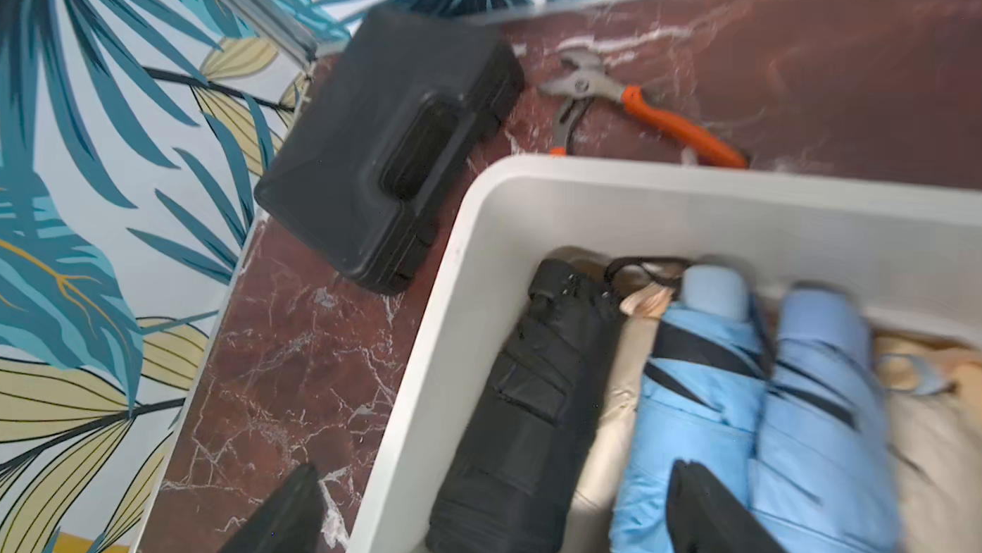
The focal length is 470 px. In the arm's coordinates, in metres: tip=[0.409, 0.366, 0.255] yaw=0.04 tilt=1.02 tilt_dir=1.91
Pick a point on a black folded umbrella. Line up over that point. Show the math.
Black folded umbrella: at (525, 421)
Spot straight below the gripper: (637, 489)
Offset right in the image: about -0.050 m
Offset up in the image: about 0.027 m
Image right, in the arm's axes = (cos(yaw), sin(yaw)) = (cos(0.04), sin(0.04)) = (0.999, 0.040)
Image up, in the arm's axes = (-sin(yaw), cos(yaw)) = (-0.040, 0.999)
Move = offset right * image right + offset up * image up = -0.050 * (0.999, 0.040) + 0.027 * (-0.040, 0.999) = (-0.051, 0.025) m
Target = tip + move = (0.409, 0.366) + (-0.051, 0.025) = (0.358, 0.391) m
Length of the move = sqrt((-0.051)^2 + 0.025^2) = 0.057 m
Lined up before moving (within 0.02 m)? 0.057 >= 0.02, so no
